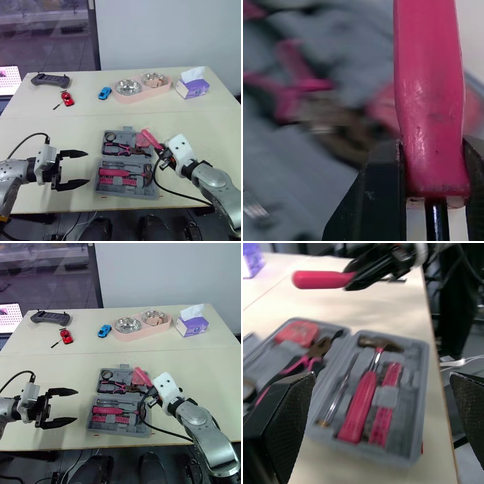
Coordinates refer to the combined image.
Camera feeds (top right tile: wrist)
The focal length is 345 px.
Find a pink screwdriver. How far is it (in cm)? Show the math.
Position in the image: (424, 68)
Opposite edges: (401, 142), (461, 138)
Size in the image = sqrt((461 - 401)**2 + (142 - 138)**2) = 60 px
True size ~ 1.6 cm
Distance = focal length * true size / size in the image = 345 * 1.6 / 60 = 9.2 cm
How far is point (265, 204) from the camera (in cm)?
16.3
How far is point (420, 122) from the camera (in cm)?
9.0
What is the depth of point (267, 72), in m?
0.21
